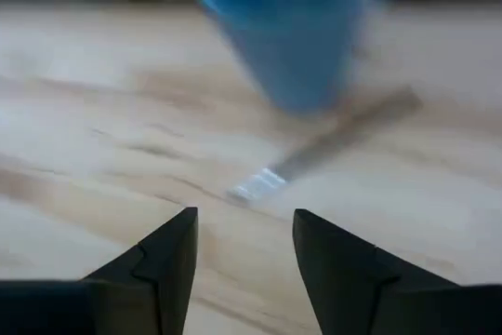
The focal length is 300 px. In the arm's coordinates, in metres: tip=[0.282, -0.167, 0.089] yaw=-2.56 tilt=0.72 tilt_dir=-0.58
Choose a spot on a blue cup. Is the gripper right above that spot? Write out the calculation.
Blue cup: at (298, 84)
Where the gripper would land: (285, 238)
Error right in the image ≈ 0.020 m
Error up in the image ≈ 0.083 m
Image right, in the arm's axes = (cos(yaw), sin(yaw)) = (cos(-2.56), sin(-2.56)) = (-0.836, -0.549)
Image up, in the arm's axes = (-sin(yaw), cos(yaw)) = (0.549, -0.836)
Move = error right × image right + error up × image up = 0.020 × (-0.836, -0.549) + 0.083 × (0.549, -0.836) = (0.029, -0.080) m
New position = tip + move = (0.282, -0.167) + (0.029, -0.080) = (0.311, -0.247) m
Distance to move = √(0.029² + (-0.080)²) = 0.085 m
Lined up (within 0.02 m)? 0.085 ≥ 0.02, so no
